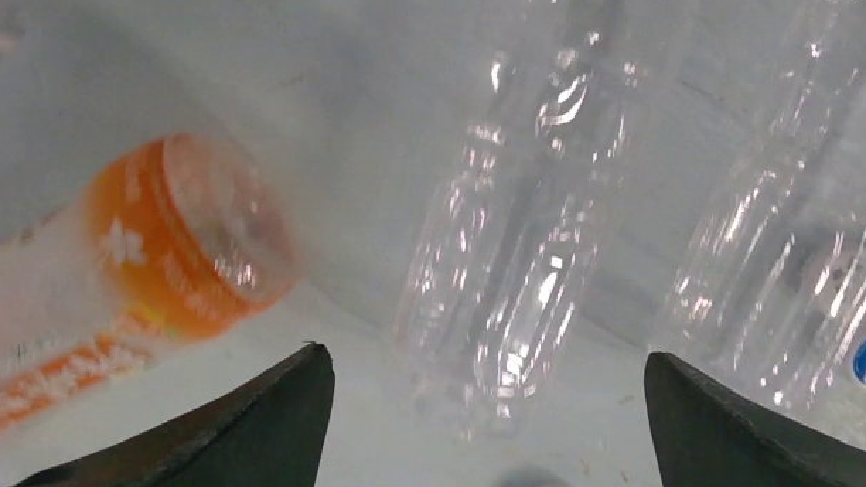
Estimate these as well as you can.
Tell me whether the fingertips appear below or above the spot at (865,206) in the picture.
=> below
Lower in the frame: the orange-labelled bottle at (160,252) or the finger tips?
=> the finger tips
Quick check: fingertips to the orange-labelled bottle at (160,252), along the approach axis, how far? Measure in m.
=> 0.040
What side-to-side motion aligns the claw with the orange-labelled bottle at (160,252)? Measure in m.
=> left: 0.095
